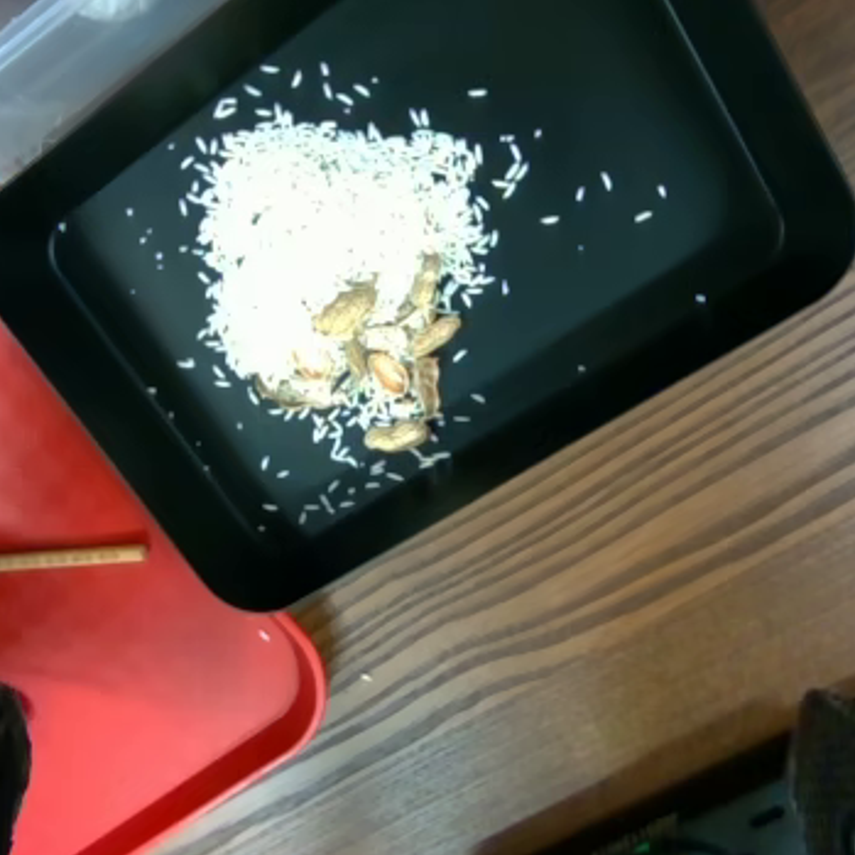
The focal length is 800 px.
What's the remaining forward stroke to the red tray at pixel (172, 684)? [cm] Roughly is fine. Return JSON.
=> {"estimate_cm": 22}
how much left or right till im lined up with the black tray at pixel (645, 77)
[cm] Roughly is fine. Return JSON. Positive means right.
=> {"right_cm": 8}
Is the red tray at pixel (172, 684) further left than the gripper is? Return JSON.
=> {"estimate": true}
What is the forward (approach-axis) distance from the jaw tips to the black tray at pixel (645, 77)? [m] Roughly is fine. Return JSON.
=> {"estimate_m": 0.24}
